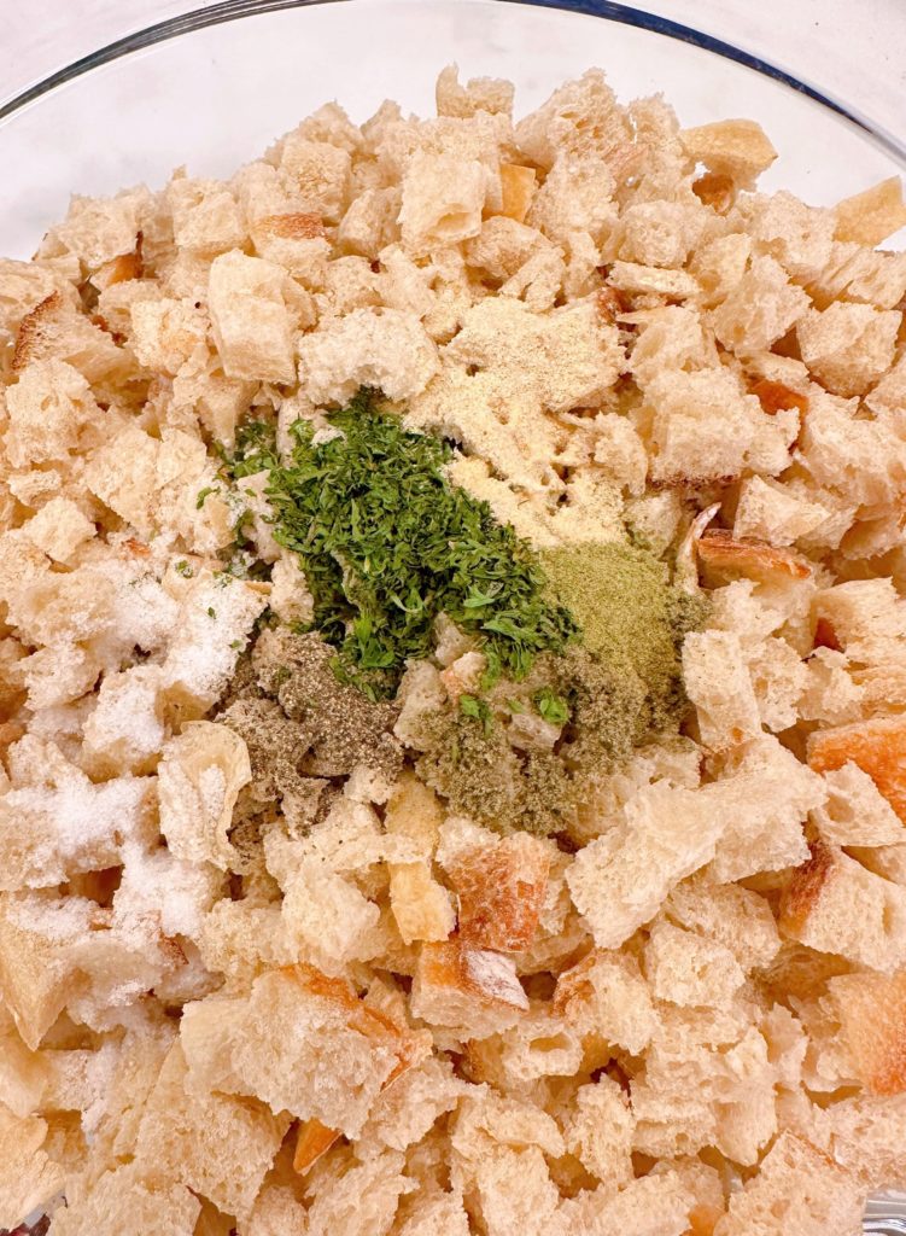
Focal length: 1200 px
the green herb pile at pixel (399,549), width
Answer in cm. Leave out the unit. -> 3.8
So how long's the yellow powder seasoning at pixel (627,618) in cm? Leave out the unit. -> 3.7
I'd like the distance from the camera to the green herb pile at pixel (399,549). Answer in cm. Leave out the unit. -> 22.8
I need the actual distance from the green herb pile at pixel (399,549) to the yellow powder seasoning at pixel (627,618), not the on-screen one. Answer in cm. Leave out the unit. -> 4.5
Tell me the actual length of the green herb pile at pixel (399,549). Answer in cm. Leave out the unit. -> 7.0
